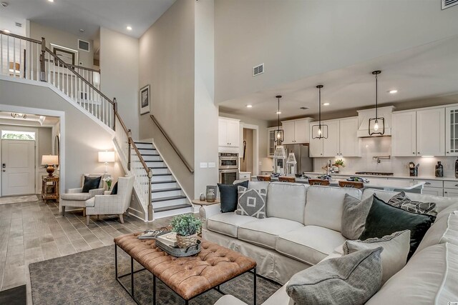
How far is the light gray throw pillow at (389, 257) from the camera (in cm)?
115.9
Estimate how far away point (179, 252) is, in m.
2.002
